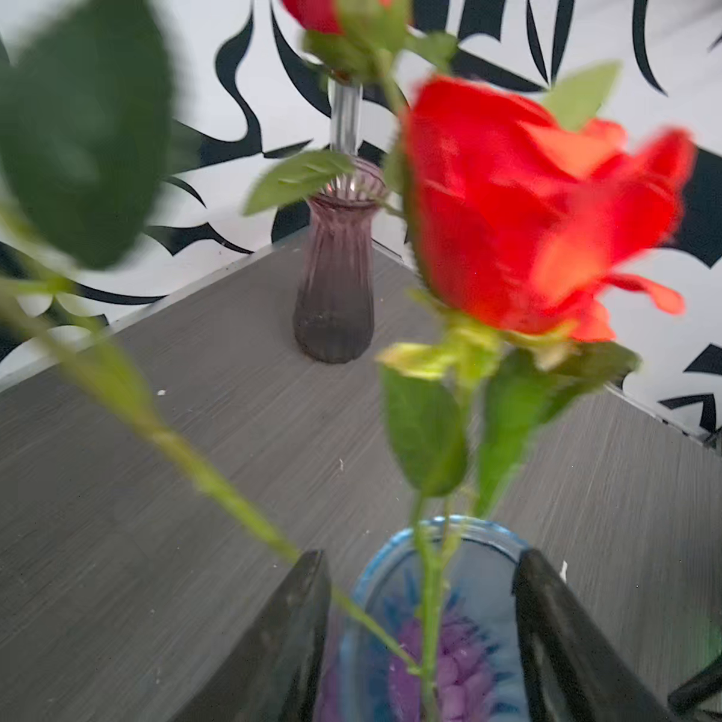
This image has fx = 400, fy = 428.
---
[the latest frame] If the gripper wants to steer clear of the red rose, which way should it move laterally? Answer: Left.
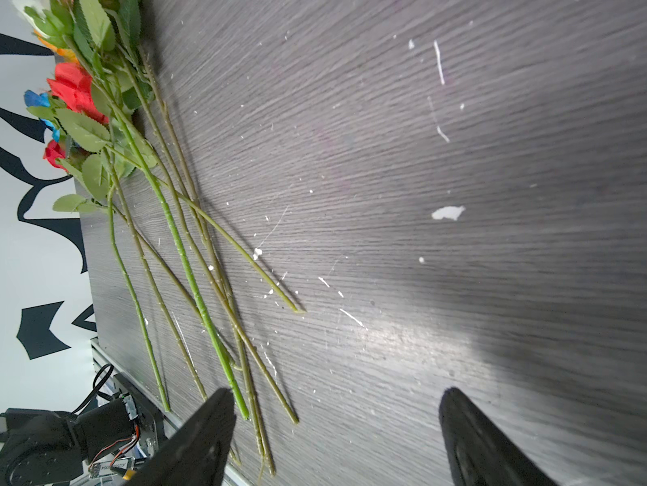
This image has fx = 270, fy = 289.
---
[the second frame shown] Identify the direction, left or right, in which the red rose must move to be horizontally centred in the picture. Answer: Right.
